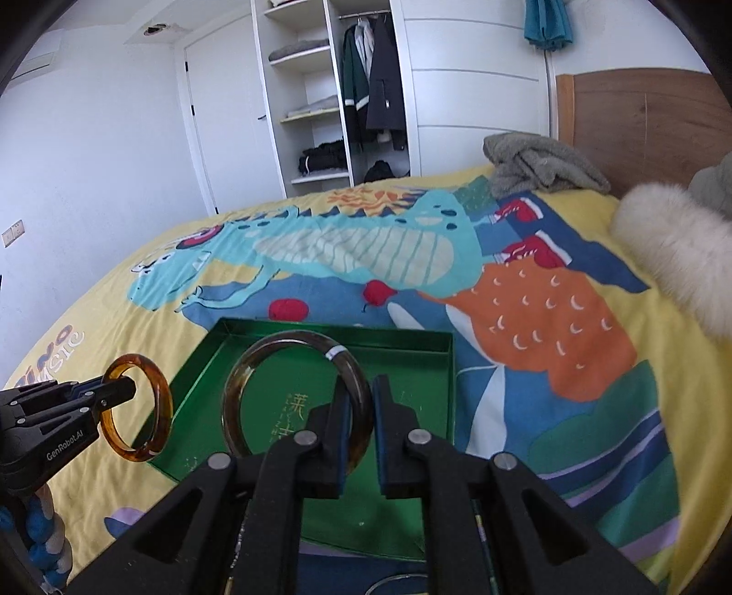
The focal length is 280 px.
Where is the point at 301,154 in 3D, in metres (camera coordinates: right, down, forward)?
(-0.381, -0.959, 1.538)

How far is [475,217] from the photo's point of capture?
1.895ft

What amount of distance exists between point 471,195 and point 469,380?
616 millimetres

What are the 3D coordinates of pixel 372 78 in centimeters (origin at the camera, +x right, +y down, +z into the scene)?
(4.8, -112.0, 102.7)

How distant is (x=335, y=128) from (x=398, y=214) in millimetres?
1408

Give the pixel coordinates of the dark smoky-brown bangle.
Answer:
(253, 362)

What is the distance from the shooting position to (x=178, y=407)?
0.870 feet

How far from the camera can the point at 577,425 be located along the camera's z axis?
0.563 feet

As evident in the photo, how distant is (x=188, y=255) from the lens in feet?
2.235

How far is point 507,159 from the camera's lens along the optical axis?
0.527 m

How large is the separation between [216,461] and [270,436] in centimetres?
20.3

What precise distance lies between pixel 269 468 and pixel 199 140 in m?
2.689

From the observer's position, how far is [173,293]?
498 mm

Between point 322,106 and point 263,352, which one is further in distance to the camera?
point 322,106

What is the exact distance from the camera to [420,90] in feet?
3.283

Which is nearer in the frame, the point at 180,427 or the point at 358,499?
the point at 358,499

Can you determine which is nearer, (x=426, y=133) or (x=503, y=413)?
(x=503, y=413)

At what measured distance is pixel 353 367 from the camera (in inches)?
4.53
